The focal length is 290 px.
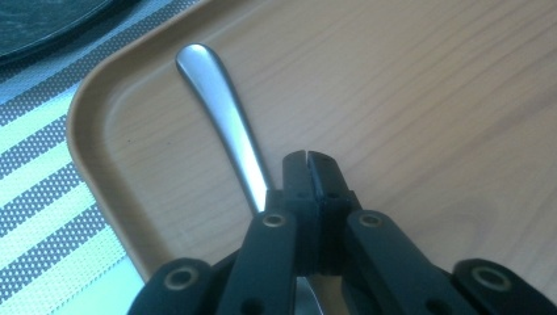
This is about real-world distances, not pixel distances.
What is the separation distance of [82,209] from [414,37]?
6.52 inches

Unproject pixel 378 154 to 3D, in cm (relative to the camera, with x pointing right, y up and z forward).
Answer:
(4.2, 0.1, 11.8)

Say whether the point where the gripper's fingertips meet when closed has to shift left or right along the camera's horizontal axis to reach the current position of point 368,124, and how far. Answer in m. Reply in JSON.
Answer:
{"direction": "right", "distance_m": 0.029}

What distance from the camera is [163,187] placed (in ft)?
0.379

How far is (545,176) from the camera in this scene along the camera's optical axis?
115 millimetres

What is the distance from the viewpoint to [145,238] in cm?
10.7

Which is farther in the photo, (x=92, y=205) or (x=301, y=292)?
(x=92, y=205)

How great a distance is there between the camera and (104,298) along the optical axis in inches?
4.22

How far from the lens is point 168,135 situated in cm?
12.1

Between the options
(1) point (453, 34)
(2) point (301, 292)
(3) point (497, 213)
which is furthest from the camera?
(1) point (453, 34)

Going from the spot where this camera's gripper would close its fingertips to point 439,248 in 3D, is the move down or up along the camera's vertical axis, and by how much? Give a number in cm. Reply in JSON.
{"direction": "down", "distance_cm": 2.7}

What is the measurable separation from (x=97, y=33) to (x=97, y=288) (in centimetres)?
11.8

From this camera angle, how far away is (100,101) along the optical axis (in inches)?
4.77

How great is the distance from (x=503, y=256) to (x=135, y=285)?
0.462 ft

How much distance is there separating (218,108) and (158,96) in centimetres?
2.9

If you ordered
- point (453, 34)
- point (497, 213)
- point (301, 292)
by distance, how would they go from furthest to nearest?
point (453, 34)
point (497, 213)
point (301, 292)

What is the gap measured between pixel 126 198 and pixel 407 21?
0.488 ft

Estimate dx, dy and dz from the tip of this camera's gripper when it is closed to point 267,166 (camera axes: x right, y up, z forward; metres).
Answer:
(-0.014, 0.004, 0.004)

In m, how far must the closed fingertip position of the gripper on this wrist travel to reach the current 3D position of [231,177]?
0.029

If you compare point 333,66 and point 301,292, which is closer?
point 301,292

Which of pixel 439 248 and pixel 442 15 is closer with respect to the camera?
pixel 439 248

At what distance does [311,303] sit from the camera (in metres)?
0.091

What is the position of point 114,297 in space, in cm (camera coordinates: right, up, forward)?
(-6.2, -5.3, 10.7)

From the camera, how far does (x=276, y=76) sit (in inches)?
5.06

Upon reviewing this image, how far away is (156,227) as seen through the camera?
0.111 metres

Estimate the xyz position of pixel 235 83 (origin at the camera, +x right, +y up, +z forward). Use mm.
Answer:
(-19, 33, 128)

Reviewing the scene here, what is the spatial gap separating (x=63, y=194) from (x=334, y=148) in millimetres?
115
